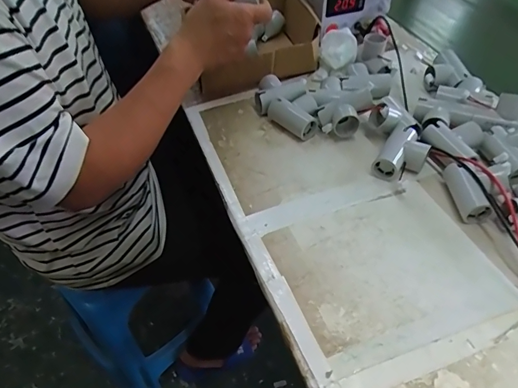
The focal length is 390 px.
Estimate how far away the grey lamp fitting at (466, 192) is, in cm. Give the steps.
Endpoints: (450, 163), (479, 219)
Physical span ≈ 7.5 cm
Span in the image = √((479 - 450)² + (219 - 163)²) = 63 px
Distance from the camera = focal length × physical span / span in the image = 390 × 7.5 / 63 = 46.4 cm
